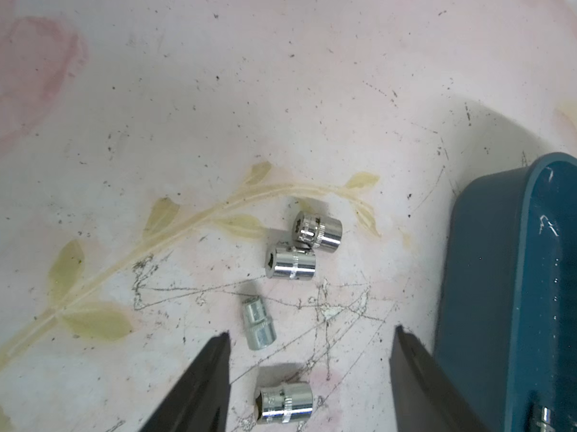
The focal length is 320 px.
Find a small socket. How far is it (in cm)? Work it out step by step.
Position in the image: (316, 230)
Endpoints: (293, 227), (341, 237)
Span in the image = sqrt((341 - 293)^2 + (237 - 227)^2) = 49 px
Physical span ≈ 2.9 cm
Distance from the camera = focal length * physical span / span in the image = 320 * 2.9 / 49 = 18.9 cm
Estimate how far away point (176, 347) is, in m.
0.17
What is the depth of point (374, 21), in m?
0.25
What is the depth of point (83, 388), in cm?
14.8
